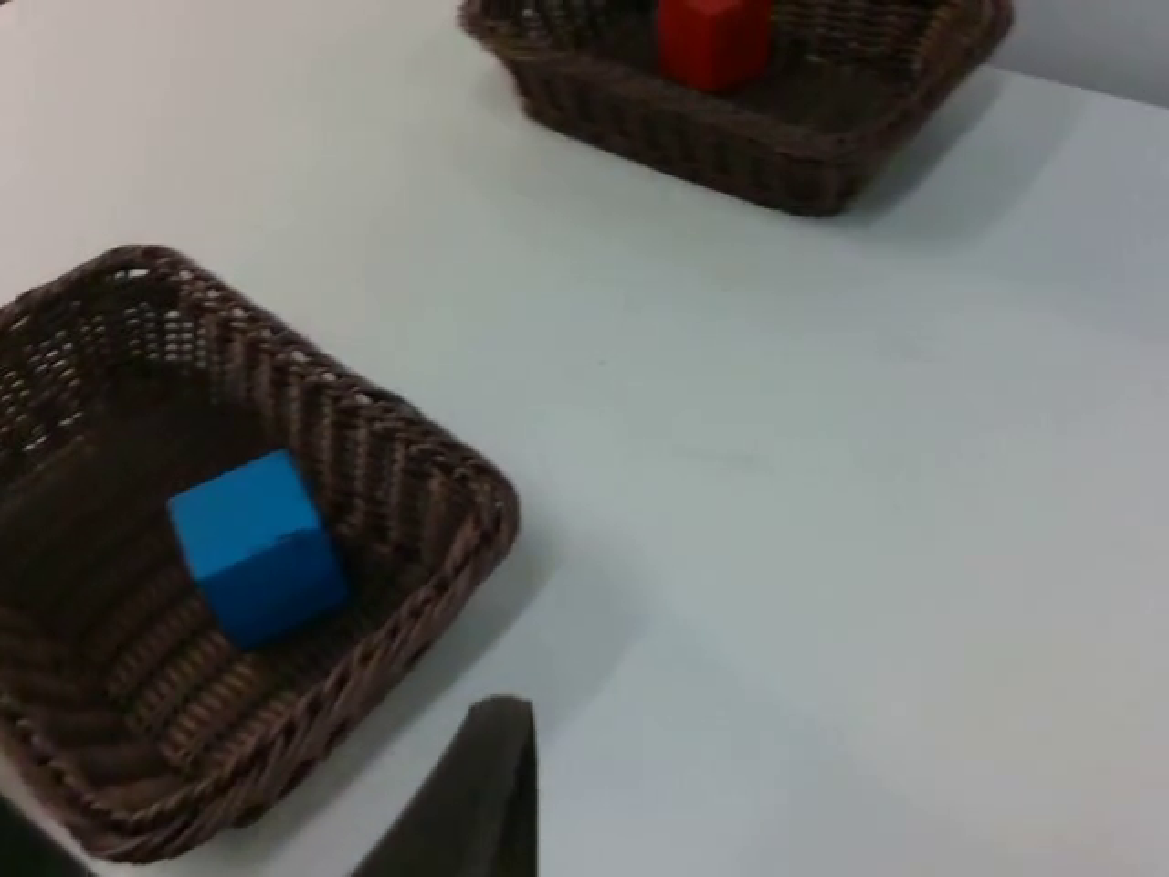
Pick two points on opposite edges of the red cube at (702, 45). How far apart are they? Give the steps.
Physical size ≈ 6.8 cm
Opposite edges: (658, 45), (769, 45)
Size in the image = 769 − 658 = 111 px
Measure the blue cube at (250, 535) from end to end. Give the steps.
Physical size ≈ 6.8 cm
Opposite edges: (222, 475), (294, 627)
Size in the image = √((294 − 222)² + (627 − 475)²) = 168 px
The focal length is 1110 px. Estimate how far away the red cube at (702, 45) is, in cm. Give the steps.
Depth = focal length × physical size / size in the image = 1110 × 6.8 / 111 = 68.0 cm
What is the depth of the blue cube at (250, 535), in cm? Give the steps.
Depth = focal length × physical size / size in the image = 1110 × 6.8 / 168 = 44.9 cm
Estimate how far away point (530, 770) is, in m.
0.10
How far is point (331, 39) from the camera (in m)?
0.82
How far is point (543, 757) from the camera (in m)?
0.42
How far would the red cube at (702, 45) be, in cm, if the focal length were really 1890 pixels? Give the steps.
Depth = focal length × physical size / size in the image = 1890 × 6.8 / 111 = 115.8 cm
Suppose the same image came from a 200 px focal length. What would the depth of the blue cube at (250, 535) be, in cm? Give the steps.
Depth = focal length × physical size / size in the image = 200 × 6.8 / 168 = 8.1 cm
